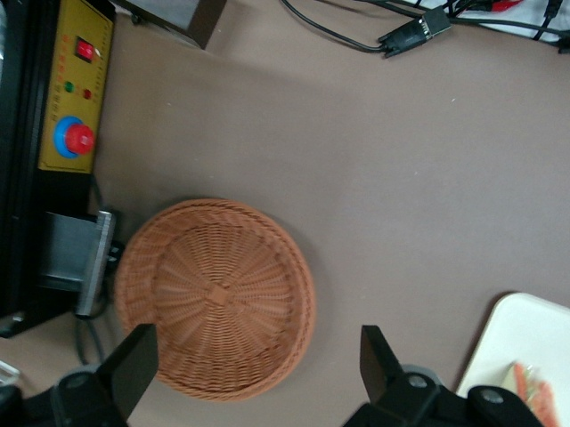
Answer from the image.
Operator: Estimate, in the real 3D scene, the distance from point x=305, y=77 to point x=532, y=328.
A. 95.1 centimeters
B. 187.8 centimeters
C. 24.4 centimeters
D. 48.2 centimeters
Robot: D
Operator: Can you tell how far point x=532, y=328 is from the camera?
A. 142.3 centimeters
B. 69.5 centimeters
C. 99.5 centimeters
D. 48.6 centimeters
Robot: D
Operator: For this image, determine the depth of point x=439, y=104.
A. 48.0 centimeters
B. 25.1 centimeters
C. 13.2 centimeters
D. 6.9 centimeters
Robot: A
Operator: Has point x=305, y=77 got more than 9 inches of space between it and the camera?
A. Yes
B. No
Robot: A
